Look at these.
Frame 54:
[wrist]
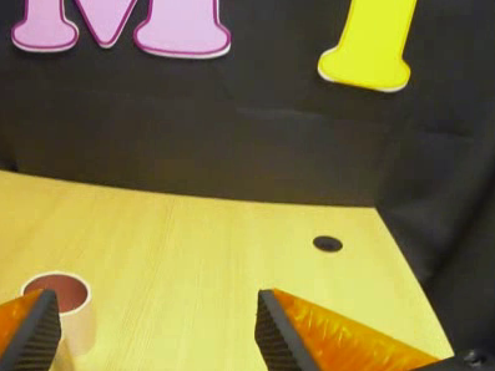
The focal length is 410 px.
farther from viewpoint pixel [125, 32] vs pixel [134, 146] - Pixel [134, 146]
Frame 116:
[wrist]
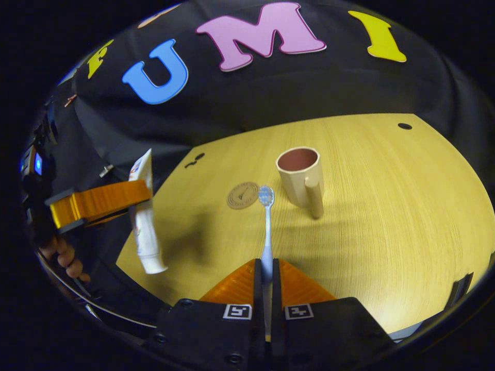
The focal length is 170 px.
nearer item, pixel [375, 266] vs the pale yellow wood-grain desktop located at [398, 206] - Pixel [375, 266]
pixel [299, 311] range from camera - 0.056 m
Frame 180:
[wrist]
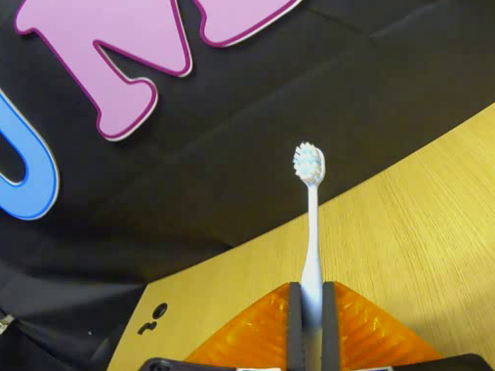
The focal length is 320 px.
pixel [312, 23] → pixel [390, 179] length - 0.275 m
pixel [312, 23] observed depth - 0.312 m
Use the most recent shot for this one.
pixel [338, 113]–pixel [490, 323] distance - 0.334 m
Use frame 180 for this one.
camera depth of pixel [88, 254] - 0.643 m
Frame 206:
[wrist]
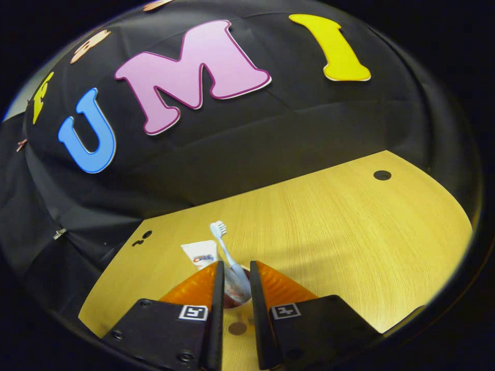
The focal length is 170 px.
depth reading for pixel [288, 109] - 0.354 m
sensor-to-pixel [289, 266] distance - 0.241 m
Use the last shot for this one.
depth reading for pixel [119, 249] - 0.620 m
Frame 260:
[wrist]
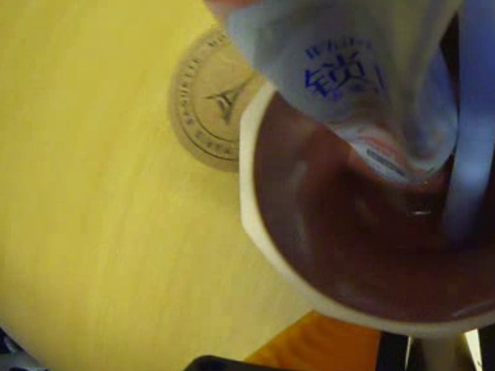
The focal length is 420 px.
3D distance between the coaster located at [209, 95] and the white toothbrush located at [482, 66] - 0.178 m
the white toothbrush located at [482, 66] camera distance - 0.068 m
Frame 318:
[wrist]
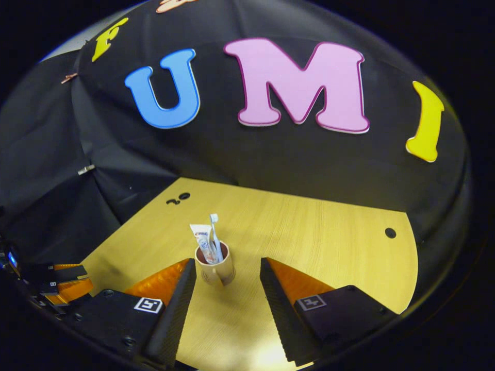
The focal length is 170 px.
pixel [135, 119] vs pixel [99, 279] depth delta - 0.197 m
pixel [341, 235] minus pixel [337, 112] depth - 0.085 m
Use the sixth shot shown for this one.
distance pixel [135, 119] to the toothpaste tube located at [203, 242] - 0.602 m
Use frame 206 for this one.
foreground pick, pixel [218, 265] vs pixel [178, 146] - Pixel [218, 265]
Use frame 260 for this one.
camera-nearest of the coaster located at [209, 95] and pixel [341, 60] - Pixel [341, 60]
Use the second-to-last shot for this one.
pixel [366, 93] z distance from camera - 0.069 m
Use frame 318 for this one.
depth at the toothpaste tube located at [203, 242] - 0.311 m
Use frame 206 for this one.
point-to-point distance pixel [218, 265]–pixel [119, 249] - 0.872 m
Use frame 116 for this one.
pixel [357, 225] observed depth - 0.219 m
